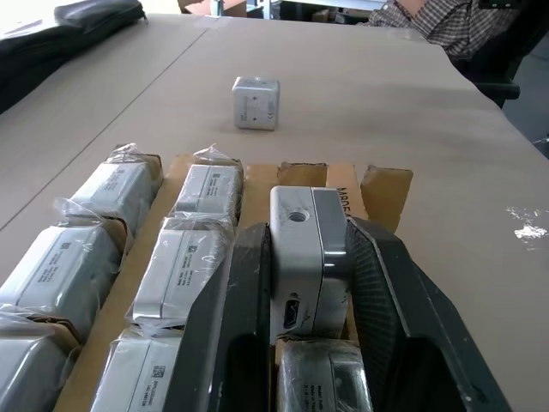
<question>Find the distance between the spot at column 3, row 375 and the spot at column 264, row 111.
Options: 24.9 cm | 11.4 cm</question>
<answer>24.9 cm</answer>
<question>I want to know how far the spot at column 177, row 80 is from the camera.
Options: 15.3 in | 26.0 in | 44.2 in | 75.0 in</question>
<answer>15.3 in</answer>
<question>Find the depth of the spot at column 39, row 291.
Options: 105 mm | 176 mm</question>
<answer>105 mm</answer>
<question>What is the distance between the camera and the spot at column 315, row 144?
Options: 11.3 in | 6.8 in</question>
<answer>11.3 in</answer>
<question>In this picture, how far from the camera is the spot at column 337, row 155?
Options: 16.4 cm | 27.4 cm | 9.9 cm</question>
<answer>27.4 cm</answer>
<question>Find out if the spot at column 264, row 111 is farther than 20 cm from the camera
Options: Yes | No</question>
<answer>Yes</answer>
